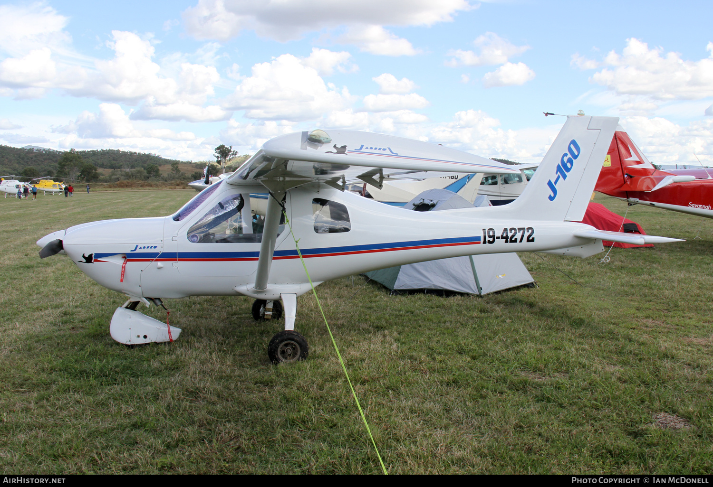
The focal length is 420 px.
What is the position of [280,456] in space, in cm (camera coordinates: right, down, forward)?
(-50, 141, 281)

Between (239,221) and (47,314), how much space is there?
3.24 metres

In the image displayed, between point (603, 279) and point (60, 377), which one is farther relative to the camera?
point (603, 279)

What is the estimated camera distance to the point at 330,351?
4.48 m

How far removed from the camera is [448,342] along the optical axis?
4.66 metres

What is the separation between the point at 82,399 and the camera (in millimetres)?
3459

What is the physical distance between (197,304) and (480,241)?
420cm

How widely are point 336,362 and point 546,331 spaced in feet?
8.39

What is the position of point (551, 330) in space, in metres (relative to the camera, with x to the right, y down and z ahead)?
(2.31, 1.03, 5.04)

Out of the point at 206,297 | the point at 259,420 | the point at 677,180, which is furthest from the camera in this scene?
the point at 677,180

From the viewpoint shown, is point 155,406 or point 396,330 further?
point 396,330

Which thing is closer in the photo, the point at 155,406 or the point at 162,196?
the point at 155,406

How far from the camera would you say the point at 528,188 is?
509 centimetres

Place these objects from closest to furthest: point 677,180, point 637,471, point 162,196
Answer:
point 637,471 < point 677,180 < point 162,196

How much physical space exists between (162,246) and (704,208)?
1197 centimetres

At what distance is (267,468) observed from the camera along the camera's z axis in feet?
8.82

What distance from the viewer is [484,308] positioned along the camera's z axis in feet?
19.4

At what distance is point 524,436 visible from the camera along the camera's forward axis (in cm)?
296

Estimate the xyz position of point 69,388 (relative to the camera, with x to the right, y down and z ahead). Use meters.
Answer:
(-2.47, 1.25, 3.65)

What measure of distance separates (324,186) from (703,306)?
17.8 feet

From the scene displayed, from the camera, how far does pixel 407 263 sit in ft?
15.9

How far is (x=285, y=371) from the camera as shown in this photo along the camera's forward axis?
13.0 ft

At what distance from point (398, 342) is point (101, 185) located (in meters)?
63.6
